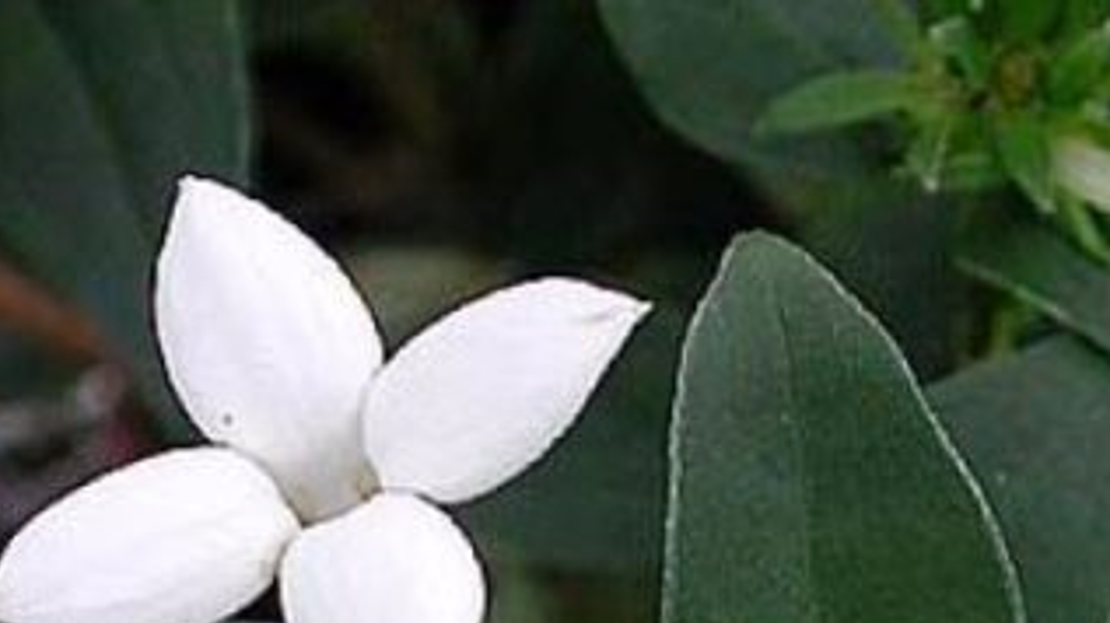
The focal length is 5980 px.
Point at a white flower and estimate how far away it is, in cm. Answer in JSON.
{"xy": [316, 467], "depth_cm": 30.7}
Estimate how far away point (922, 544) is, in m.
0.33
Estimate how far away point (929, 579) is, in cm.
33.3
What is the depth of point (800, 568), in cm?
33.3
